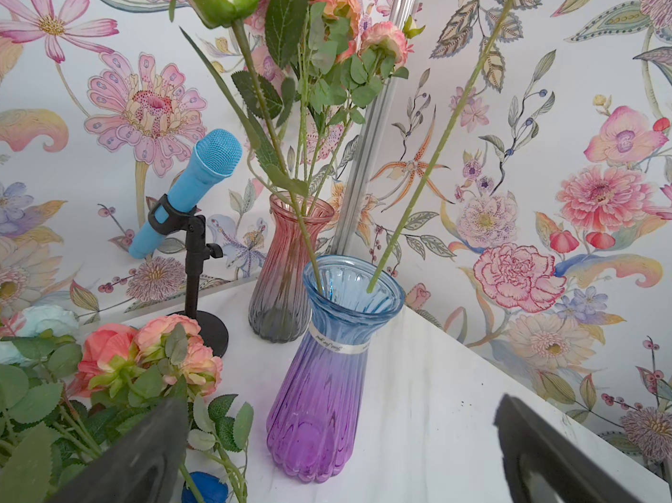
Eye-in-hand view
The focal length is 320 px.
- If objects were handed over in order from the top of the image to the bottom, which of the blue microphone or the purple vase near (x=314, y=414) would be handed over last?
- the purple vase
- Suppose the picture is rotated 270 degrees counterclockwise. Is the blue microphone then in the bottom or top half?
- top
